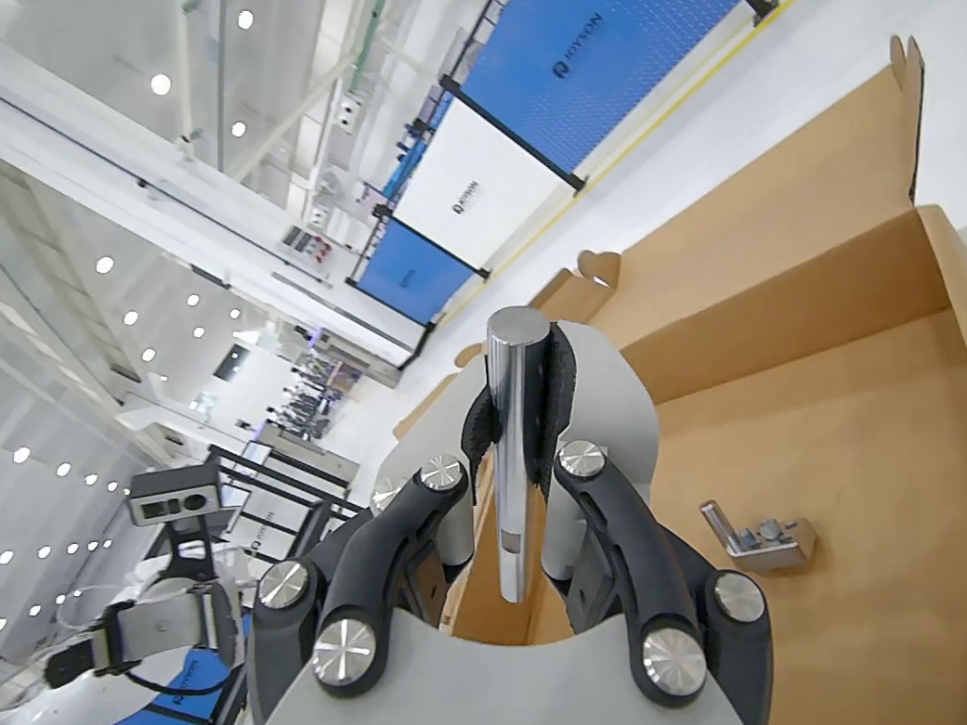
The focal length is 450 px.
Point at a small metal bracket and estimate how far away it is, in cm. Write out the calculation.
Position in the image: (759, 538)
Endpoints: (713, 532), (812, 552)
Size in the image = √((812 - 713)² + (552 - 532)²) = 101 px
Real size ≈ 4.8 cm
Depth = focal length · real size / size in the image = 450 · 4.8 / 101 = 21.4 cm
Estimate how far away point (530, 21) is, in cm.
231.7
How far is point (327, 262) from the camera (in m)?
4.25
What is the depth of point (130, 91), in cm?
387.5
